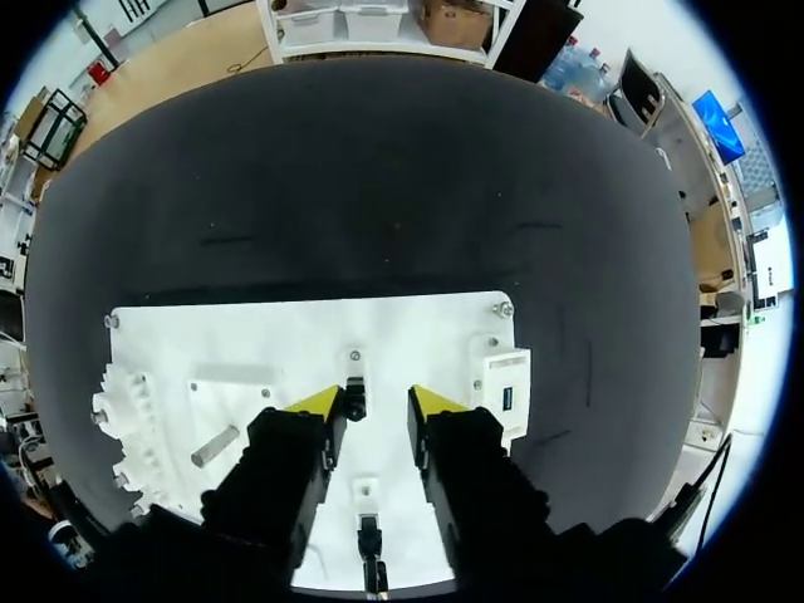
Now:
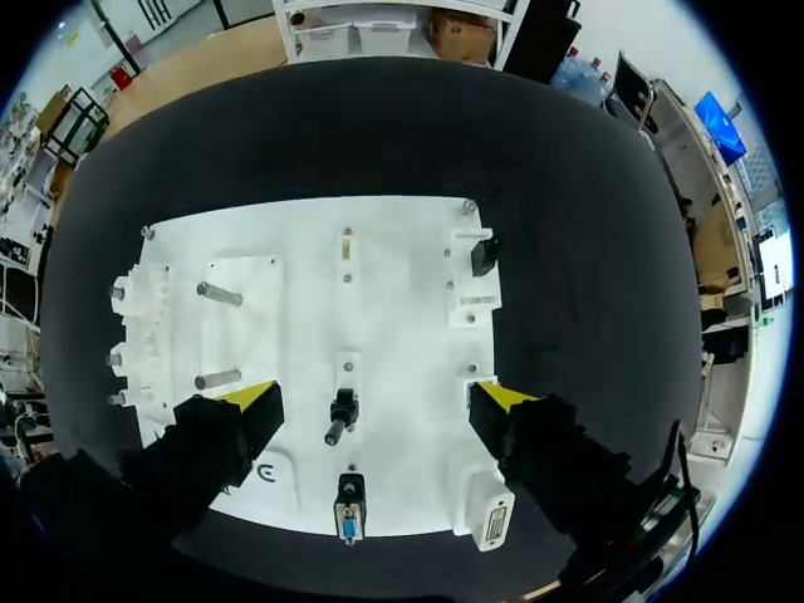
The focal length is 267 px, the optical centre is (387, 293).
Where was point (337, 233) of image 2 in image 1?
[339, 349]
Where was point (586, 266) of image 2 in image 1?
[608, 345]
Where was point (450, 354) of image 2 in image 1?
hidden
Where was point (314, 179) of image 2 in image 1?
[302, 263]
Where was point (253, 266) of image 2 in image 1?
[241, 399]
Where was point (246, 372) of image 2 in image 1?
hidden
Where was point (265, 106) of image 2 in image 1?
[231, 137]
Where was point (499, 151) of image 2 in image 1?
[533, 208]
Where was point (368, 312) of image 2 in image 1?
[384, 441]
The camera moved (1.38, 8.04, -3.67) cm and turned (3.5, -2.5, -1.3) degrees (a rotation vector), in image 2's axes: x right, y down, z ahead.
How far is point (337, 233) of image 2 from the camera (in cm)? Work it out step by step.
Match in image 1: (339, 349)
Lens distortion: small
Corrected for the turn = (339, 349) rotated by (-3.5, 2.5, 1.3) degrees = (349, 365)
Shift in y = 365 - 233 = 132 px
Pixels from centre = 365 - 293 = 72 px
Depth = (focal length * move down - pixels from centre * move ahead) / shift = (267 * 8.04 - 72 * (-3.67)) / 132 = (2146.68 - (-264.24)) / 132 = 2410.92 / 132 = 18.3 cm
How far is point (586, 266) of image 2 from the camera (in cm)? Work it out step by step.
Match in image 1: (608, 345)
Lens distortion: too large to triangulate
Depth by eye ~ 18.6 cm
